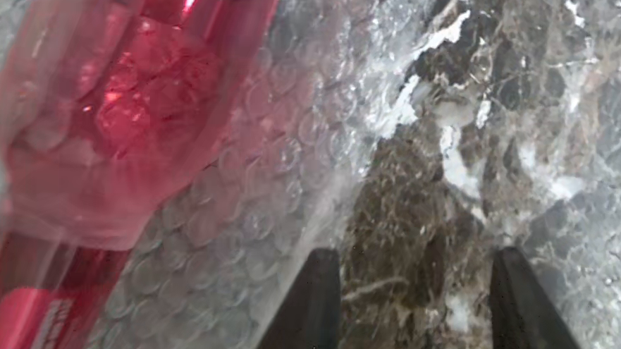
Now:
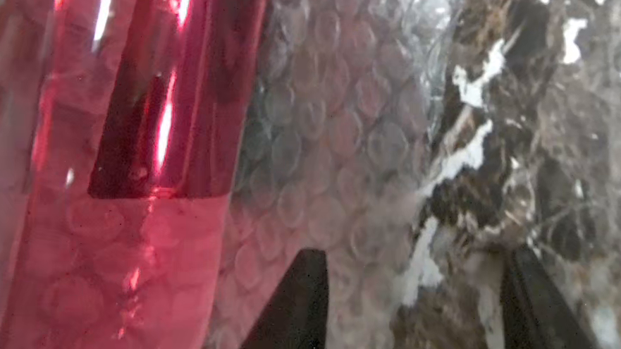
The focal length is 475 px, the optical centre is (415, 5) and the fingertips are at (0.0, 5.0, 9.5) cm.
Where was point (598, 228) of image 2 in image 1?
[532, 89]
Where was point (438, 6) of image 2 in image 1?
out of view
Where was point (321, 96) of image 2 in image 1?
out of view
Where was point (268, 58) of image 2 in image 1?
out of view
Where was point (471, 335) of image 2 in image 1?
[431, 161]
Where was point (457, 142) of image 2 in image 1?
[443, 23]
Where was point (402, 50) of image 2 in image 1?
out of view
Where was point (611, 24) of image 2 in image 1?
out of view
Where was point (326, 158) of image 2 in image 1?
[342, 21]
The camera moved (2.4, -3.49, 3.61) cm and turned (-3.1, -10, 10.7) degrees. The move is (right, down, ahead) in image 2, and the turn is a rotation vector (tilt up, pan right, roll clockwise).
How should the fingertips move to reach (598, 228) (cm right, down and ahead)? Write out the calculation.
Match in image 1: (532, 89)
Lens distortion: small
With the camera's turn undone = (532, 89) rotated by (3.1, 10, -10.7) degrees = (636, 35)
Shift in y = 35 − 228 = -193 px
Pixels from centre = 35 − 5 = 30 px
Depth = (focal length × move down − pixels from centre × move ahead) / shift = (475 × (-3.49) − 30 × 3.61) / (-193) = (-1657.75 − 108.3) / (-193) = -1766.05 / (-193) = 9.2 cm
Right of the camera ≈ 3.5 cm
Down from the camera ≈ 4.0 cm
From the fingertips = (right, down, depth) − fingertips = (3.5, 4.0, 9.2) − (0.0, 5.0, 9.5) = (3.5, -1.0, -0.3) cm
Between the fingers? maybe
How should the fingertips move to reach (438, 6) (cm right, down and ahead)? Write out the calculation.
Match in image 1: out of view, so can't triangulate
Depth ≈ 10.7 cm
Right of the camera = (x − centre x) × depth / focal length = (438 − 415) × 10.7 / 475 = 0.5 cm
Down from the camera = (y − centre y) × depth / focal length = (6 − 5) × 10.7 / 475 = 0.0 cm
From the fingertips = (right, down, depth) − fingertips = (0.5, 0.0, 10.7) − (0.0, 5.0, 9.5) = (0.5, -5.0, 1.2) cm
Between the fingers? no
